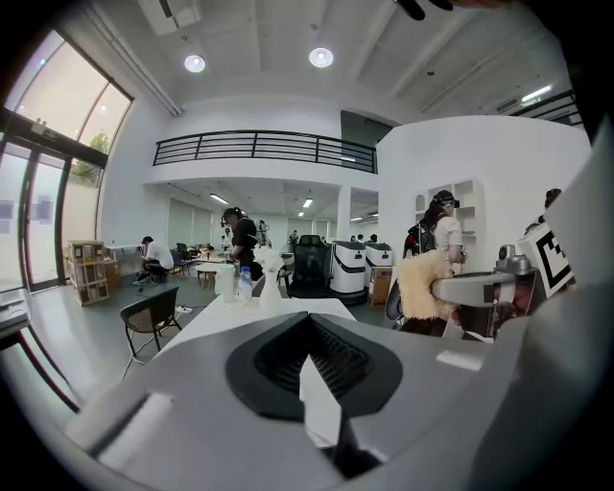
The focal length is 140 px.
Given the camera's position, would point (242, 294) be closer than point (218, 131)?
Yes

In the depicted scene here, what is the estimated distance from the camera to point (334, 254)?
2.48 metres

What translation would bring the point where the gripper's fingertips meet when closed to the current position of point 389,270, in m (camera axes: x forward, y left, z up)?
(2.093, -1.370, -0.407)

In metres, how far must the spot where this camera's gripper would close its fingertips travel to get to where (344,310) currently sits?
0.69

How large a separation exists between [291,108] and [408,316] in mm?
4790

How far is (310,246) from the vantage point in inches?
87.04

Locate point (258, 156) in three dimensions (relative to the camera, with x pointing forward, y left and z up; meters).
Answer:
(3.128, 1.158, 2.110)

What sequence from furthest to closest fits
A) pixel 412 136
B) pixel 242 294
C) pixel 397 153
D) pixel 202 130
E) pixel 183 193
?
1. pixel 183 193
2. pixel 202 130
3. pixel 397 153
4. pixel 412 136
5. pixel 242 294

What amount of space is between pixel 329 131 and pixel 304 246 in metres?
3.24

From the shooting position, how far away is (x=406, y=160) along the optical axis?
7.194ft

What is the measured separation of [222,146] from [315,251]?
3.59 meters

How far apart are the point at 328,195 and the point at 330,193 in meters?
0.15

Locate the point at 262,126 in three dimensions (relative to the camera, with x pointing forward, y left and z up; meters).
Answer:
(3.054, 1.129, 3.032)

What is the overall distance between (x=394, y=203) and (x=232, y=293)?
117.57 inches

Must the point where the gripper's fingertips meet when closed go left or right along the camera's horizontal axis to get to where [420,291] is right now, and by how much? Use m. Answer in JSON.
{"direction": "right", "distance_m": 0.139}

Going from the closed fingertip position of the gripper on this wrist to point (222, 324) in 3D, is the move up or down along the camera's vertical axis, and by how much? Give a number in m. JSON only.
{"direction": "down", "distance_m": 0.271}

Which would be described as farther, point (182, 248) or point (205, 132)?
point (182, 248)

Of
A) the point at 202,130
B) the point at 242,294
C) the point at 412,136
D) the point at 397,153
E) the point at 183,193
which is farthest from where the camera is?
the point at 183,193

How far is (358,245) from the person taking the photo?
241.1 centimetres

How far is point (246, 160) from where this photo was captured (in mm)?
3005

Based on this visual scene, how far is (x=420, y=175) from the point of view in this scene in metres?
1.86

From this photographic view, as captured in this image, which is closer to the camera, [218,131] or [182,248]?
[218,131]

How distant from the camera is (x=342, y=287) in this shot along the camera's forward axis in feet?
7.41

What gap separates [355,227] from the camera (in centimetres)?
528.4

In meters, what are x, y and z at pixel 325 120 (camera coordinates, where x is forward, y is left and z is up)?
(3.214, -0.527, 3.340)

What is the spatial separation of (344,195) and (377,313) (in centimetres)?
251.8

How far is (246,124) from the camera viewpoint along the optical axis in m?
3.01
